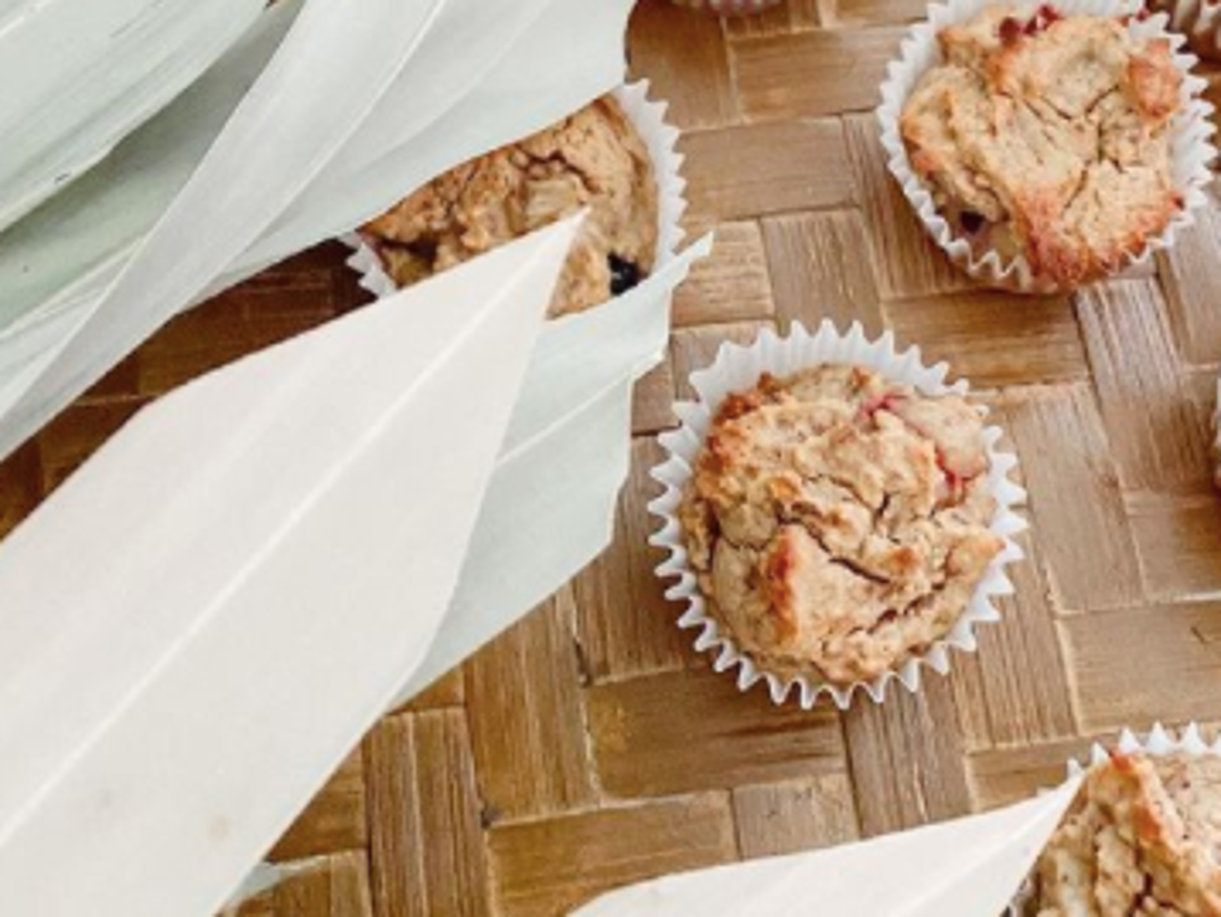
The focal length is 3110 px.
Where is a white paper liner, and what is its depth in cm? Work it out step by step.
Location: (782, 366)
Endpoints: (724, 346), (939, 673)
Size in the image = sqrt((939 - 724)**2 + (673 - 346)**2) = 391 px
True size ~ 6.8 cm
Depth = focal length * true size / size in the image = 3110 * 6.8 / 391 = 54.1 cm
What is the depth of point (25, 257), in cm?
45.9
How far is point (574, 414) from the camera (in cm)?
45.2
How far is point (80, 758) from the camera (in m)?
0.366
